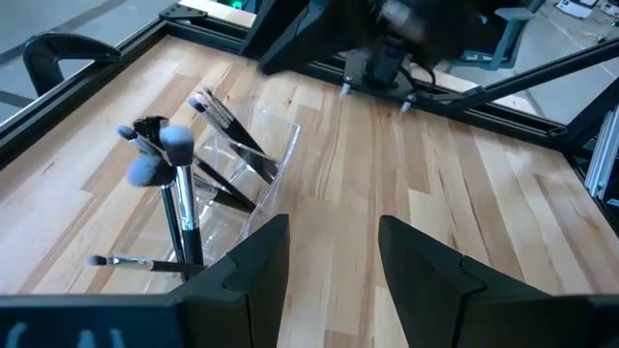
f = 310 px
Hit the silver ferrule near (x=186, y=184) sideways toward the nearest side edge of the frame. Which way is that, left or right?
left
Which way, right or left, would I slide the gripper in a photo edit to move it away from the silver ferrule?
right
